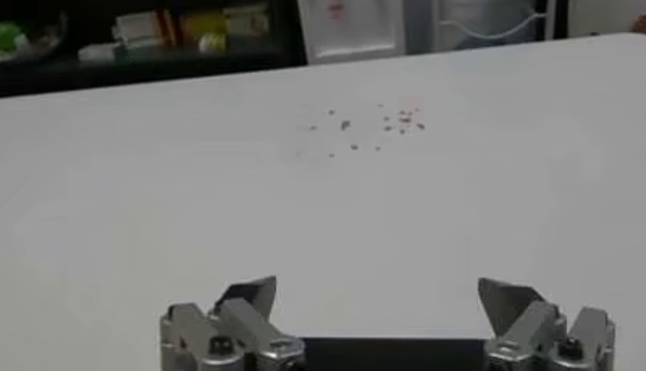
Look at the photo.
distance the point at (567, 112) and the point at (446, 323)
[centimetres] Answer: It's about 25.7 cm.
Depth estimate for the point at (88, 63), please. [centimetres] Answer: I'd estimate 177.2 cm.
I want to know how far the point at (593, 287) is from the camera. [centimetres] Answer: About 28.9 cm.
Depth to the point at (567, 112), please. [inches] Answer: Looks like 17.5 in.
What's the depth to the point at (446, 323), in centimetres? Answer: The point at (446, 323) sits about 28.5 cm away.
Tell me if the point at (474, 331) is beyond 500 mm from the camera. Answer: No.
